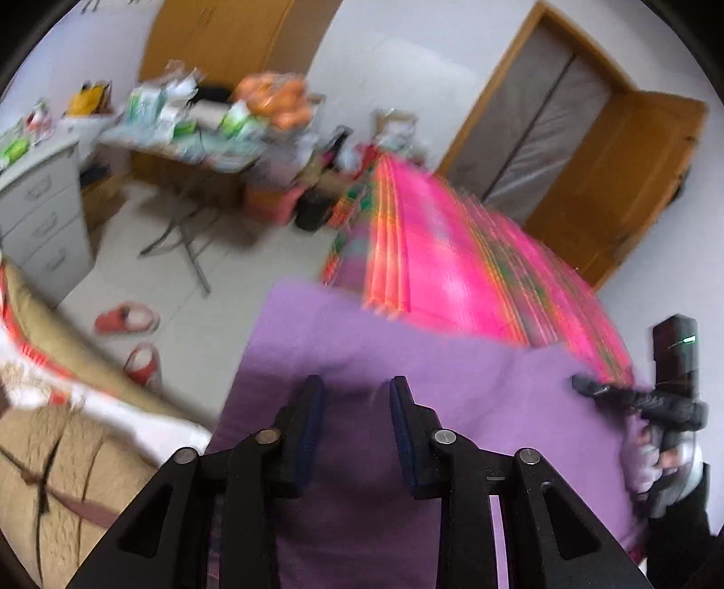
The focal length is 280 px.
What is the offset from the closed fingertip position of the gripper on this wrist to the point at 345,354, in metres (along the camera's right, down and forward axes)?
(-0.007, -0.014, 0.007)

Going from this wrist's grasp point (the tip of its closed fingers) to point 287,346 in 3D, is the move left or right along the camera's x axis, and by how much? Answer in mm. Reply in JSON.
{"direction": "left", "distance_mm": 34}

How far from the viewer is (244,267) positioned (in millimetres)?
1125

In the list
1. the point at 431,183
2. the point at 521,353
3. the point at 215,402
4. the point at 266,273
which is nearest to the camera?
the point at 521,353

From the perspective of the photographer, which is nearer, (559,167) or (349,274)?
(349,274)

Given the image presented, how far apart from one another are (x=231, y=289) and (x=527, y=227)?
1976 millimetres

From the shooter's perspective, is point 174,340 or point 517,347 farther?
point 174,340

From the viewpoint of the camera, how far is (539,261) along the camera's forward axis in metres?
0.527

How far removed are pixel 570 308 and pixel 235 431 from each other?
568mm

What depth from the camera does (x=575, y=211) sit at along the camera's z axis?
4.020 ft

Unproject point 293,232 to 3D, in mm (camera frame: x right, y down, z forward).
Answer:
(-360, -430, 1436)

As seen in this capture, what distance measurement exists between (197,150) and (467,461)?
0.770 m

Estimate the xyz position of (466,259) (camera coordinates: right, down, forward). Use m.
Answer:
(0.131, -0.064, 0.322)

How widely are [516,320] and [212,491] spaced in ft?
1.021

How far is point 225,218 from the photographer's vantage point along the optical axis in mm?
1281

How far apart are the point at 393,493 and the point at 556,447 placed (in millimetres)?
146

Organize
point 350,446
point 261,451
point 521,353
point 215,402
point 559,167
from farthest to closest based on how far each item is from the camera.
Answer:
point 559,167
point 215,402
point 521,353
point 350,446
point 261,451

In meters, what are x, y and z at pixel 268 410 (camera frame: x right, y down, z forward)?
(-0.037, 0.040, 0.104)

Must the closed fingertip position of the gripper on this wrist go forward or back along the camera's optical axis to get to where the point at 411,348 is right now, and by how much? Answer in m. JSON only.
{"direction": "forward", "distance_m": 0.026}

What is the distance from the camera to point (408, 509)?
9.7 cm

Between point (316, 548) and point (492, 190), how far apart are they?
6.990 feet

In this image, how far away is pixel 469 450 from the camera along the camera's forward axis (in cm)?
6.8

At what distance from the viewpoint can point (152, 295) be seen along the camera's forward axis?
32.80 inches

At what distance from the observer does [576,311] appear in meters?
0.441

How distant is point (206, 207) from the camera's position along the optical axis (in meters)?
1.230

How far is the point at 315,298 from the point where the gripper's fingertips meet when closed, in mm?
53

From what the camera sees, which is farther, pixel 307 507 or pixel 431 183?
pixel 431 183
